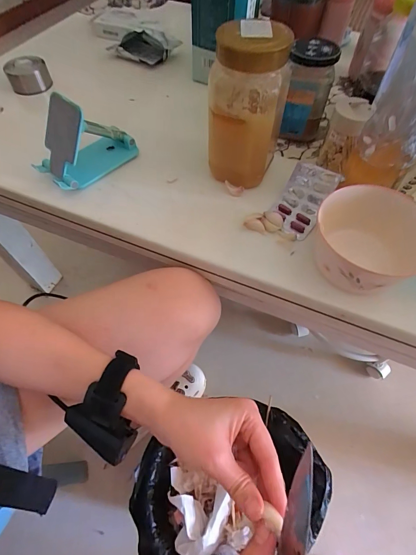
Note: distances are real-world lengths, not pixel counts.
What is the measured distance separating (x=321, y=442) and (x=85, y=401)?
588 mm

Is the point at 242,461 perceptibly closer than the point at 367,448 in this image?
Yes

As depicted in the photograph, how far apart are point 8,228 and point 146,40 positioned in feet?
1.564

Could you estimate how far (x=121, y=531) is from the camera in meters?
0.584

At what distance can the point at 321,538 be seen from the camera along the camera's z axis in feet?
1.871

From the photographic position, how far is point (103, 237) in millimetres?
395

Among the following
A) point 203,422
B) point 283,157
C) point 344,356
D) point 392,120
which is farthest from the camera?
point 344,356

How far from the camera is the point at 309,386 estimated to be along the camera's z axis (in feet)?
2.396

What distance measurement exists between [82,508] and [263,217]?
26.09 inches

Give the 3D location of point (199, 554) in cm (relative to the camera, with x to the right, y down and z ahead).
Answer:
(-1.0, 33.9, 37.1)

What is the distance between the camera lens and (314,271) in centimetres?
32.7

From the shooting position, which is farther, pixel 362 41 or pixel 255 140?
pixel 362 41

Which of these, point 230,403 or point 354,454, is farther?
point 354,454

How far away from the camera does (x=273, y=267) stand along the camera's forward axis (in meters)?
0.338

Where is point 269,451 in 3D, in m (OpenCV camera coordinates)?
(0.048, 0.137, 0.238)

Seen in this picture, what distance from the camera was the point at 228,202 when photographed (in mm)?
386

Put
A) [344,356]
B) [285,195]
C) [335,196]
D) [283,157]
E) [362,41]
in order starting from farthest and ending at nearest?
[344,356]
[362,41]
[283,157]
[285,195]
[335,196]

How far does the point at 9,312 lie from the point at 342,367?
71.9 centimetres

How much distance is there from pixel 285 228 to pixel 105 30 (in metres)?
0.579

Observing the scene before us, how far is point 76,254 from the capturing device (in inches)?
35.11

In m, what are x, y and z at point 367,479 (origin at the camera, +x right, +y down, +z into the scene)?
(0.331, 0.419, 0.628)

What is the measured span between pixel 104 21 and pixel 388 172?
2.119ft

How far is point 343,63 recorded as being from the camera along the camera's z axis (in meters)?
0.563
